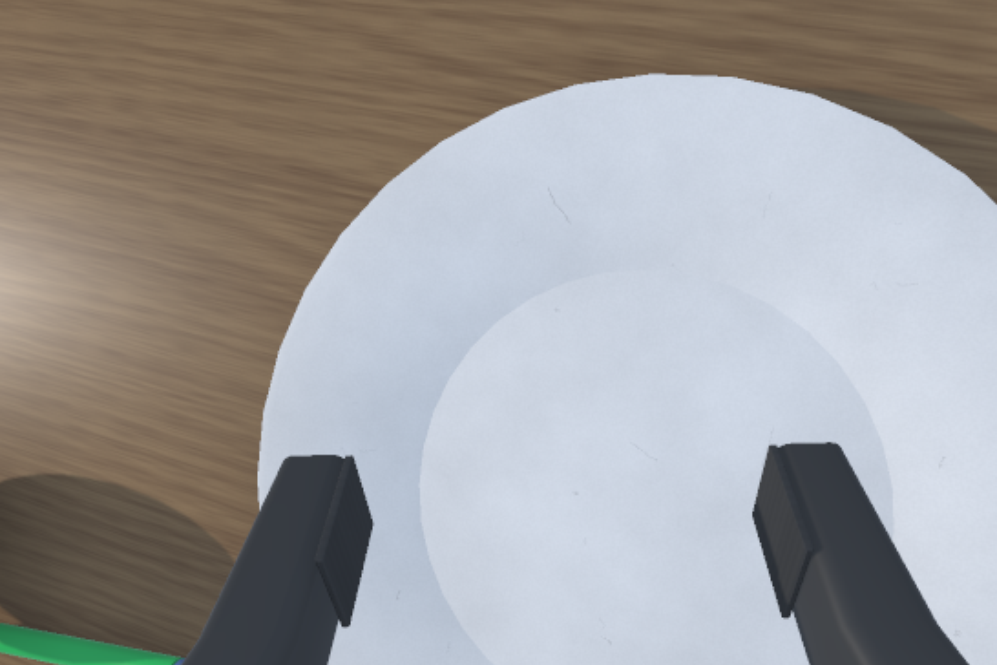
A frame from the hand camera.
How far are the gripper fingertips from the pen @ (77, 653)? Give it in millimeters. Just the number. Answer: 250
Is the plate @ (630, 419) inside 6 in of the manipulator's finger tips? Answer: yes
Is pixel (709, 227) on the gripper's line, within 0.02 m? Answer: no
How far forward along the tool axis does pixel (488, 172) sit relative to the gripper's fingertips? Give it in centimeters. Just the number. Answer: 12.5
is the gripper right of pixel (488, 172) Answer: yes
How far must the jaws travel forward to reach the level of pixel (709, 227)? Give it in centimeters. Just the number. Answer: 10.6
